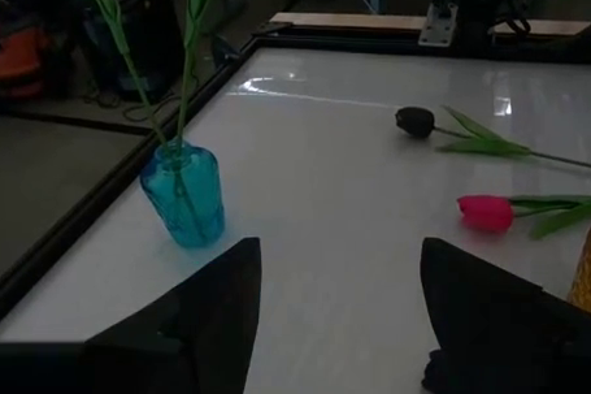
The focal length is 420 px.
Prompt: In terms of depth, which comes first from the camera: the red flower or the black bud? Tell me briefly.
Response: I'd say the red flower.

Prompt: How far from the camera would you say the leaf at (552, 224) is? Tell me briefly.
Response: About 0.39 m.

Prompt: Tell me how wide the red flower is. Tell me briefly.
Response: My estimate is 0.04 m.

